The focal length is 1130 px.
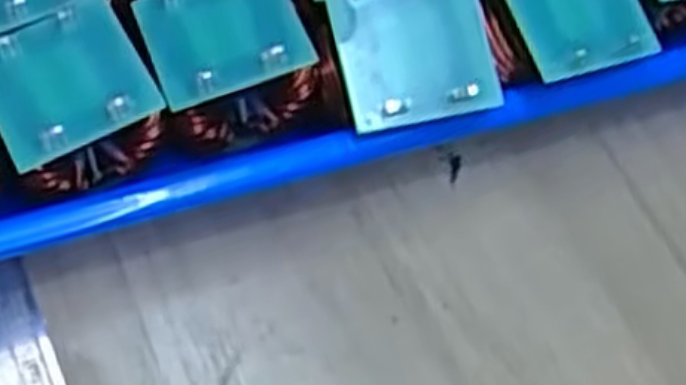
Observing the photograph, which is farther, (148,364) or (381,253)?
(381,253)

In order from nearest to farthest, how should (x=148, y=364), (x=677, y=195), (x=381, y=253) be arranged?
(x=148, y=364) → (x=381, y=253) → (x=677, y=195)

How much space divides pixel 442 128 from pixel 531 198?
1.93 inches

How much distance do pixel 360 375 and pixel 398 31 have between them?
0.103m

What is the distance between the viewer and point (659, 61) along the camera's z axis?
0.385m

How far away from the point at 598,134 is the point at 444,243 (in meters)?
0.076

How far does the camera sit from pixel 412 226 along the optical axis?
370 millimetres

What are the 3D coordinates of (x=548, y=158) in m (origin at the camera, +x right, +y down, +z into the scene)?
(0.067, -0.011, 0.395)

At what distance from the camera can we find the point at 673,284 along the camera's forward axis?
37.2 centimetres

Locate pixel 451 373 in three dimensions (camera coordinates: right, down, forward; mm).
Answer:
(31, 54, 341)

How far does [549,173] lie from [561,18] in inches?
2.10

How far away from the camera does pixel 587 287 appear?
0.366 metres

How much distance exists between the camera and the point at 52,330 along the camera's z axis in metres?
0.325

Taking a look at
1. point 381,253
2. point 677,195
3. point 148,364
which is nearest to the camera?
point 148,364

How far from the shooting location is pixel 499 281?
1.188 ft

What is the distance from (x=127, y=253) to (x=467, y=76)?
115 mm

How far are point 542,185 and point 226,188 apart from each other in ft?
0.368

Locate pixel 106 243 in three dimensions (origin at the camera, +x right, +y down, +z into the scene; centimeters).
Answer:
(-7.3, 1.6, 34.5)

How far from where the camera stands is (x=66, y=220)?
314 mm

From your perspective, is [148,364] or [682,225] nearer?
[148,364]

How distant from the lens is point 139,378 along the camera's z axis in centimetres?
32.1

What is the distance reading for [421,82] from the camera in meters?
0.346

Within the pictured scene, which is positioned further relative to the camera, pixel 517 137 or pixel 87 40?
pixel 517 137
